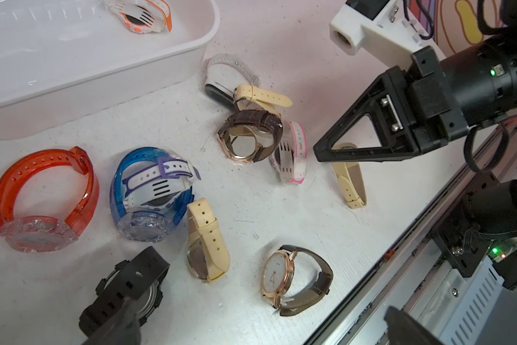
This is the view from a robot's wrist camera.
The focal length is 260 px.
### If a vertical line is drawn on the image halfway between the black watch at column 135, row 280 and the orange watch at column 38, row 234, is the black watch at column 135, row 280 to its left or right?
right

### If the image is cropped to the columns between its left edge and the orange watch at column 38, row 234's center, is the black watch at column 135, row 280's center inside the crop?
no

